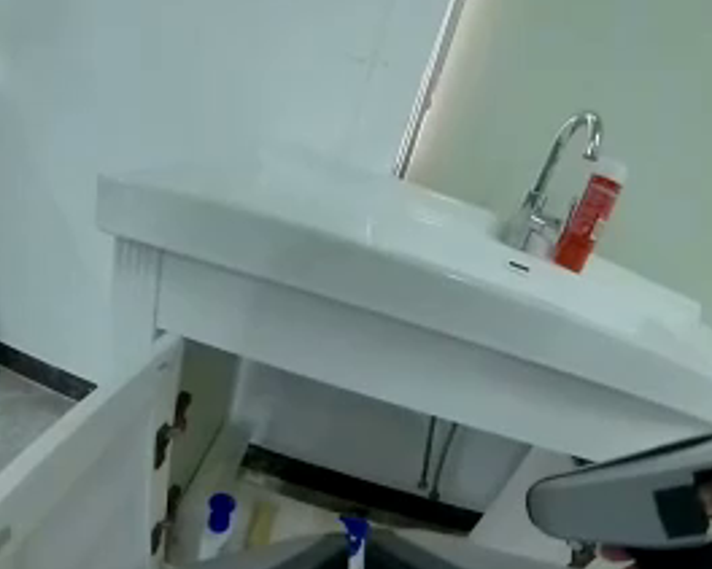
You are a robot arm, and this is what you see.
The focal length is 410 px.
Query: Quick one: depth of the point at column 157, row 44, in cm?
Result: Around 76.8 cm.
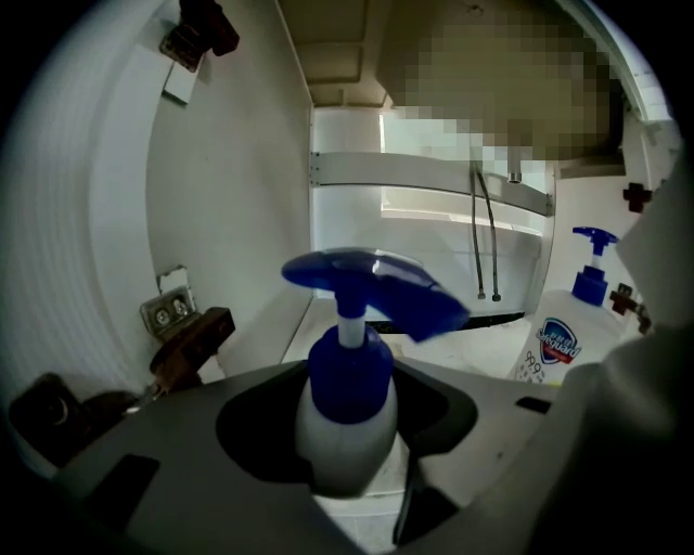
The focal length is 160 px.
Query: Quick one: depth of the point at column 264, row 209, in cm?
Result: Around 16.7 cm.
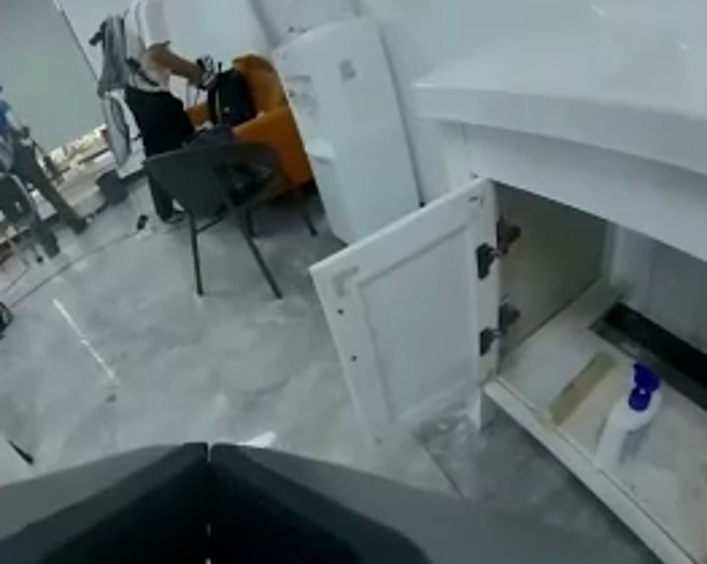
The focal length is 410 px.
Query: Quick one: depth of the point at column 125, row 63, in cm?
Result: Around 172.2 cm.
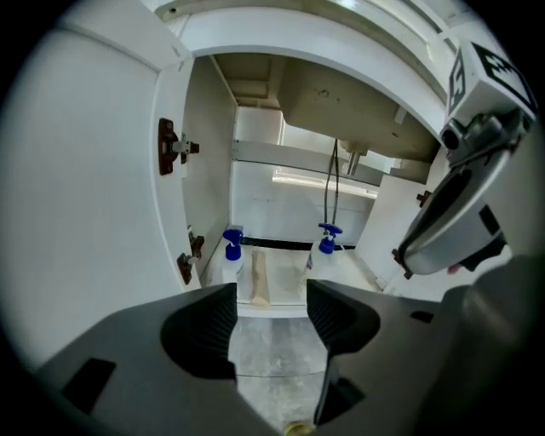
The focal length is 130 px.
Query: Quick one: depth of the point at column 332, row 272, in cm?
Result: Around 24.4 cm.
